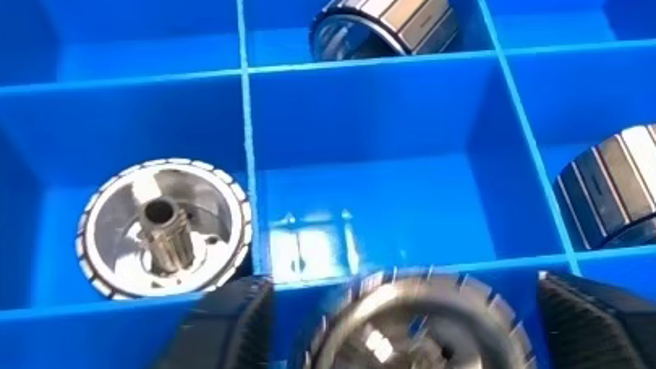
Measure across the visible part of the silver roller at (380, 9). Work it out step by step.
Physical size: about 3.2 cm
Edge pixels: (319, 14), (449, 5)
Size in the image = sqrt((449 - 319)^2 + (14 - 5)^2) = 130 px
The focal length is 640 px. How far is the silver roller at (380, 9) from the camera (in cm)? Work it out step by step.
Depth = focal length * physical size / size in the image = 640 * 3.2 / 130 = 15.8 cm
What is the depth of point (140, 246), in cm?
12.6
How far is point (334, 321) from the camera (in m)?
0.09
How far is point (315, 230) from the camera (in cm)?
15.4
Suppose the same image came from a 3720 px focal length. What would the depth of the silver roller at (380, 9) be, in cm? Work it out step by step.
Depth = focal length * physical size / size in the image = 3720 * 3.2 / 130 = 91.6 cm
